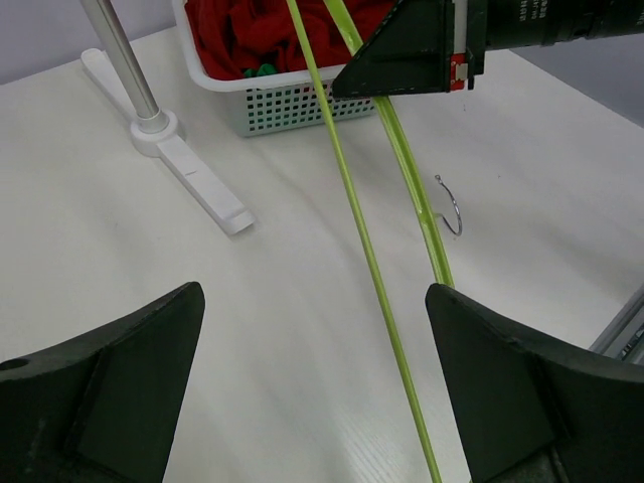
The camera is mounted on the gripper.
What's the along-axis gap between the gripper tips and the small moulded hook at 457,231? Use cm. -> 20.5 centimeters along the approach axis.
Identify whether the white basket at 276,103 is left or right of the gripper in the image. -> Confirmed: left.
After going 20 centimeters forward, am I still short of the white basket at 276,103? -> Yes
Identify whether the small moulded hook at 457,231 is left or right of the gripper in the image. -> From what I can see, right.
